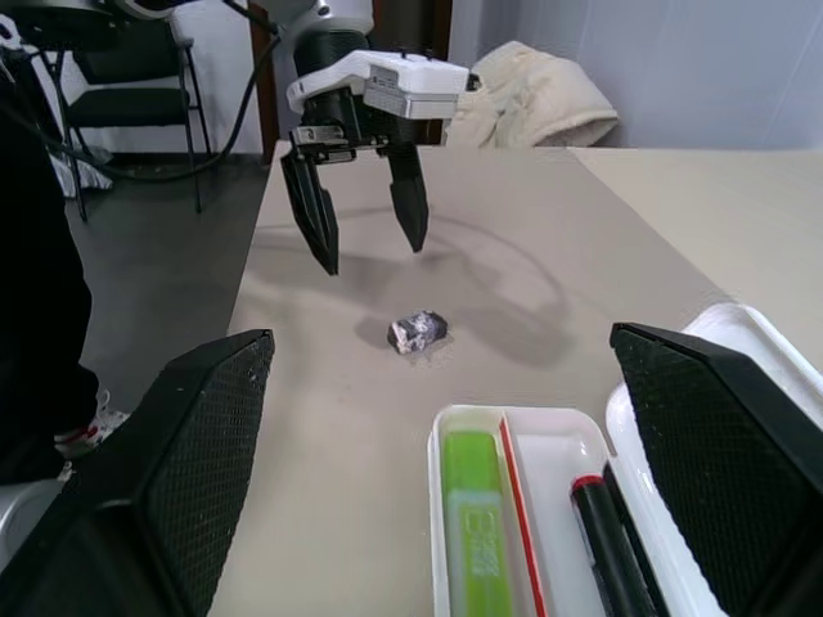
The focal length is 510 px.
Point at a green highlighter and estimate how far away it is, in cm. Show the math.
Location: (472, 494)
Edges: (445, 527), (501, 522)
Apparent size = sqrt((501 - 445)^2 + (527 - 522)^2) = 56 px
True size ≈ 2.5 cm
Distance = focal length * true size / apparent size = 510 * 2.5 / 56 = 22.8 cm
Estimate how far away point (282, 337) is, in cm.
34.0
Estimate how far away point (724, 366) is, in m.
0.07
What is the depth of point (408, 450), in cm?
26.8
